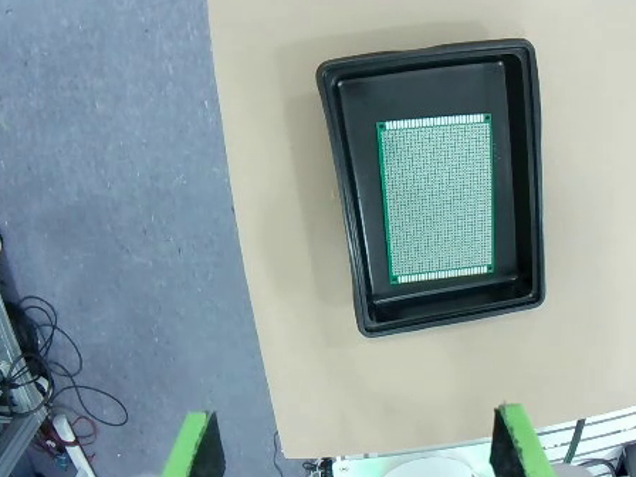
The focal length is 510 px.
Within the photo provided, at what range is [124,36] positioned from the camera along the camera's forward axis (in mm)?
1119

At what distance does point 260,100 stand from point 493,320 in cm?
24.4

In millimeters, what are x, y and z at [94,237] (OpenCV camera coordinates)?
(-606, -7, 1298)

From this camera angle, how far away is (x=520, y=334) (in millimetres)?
391

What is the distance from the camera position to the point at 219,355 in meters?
1.416

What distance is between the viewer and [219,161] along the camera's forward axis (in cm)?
122.6

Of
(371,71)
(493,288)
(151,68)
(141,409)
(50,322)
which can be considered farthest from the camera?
(141,409)

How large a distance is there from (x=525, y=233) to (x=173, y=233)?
3.549 ft

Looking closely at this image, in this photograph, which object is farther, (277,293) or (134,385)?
(134,385)

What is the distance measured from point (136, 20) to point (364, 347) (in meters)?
1.051

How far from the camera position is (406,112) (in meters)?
0.331

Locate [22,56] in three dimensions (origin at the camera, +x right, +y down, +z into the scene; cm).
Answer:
(-78.1, -48.1, 112.9)

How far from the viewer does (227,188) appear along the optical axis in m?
1.249

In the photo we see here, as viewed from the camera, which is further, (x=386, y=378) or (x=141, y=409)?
(x=141, y=409)

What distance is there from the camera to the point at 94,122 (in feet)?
3.912

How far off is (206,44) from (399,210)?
0.943 meters

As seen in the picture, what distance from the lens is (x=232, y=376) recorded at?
1.440m

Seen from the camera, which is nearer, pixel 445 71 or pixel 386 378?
pixel 445 71

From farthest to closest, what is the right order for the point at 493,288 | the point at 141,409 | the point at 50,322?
the point at 141,409 → the point at 50,322 → the point at 493,288

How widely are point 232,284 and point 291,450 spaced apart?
36.56 inches

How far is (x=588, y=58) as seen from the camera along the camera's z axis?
31.6cm

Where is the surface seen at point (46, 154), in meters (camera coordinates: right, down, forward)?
(-0.725, -0.229, 1.220)

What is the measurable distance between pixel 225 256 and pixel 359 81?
1034 mm
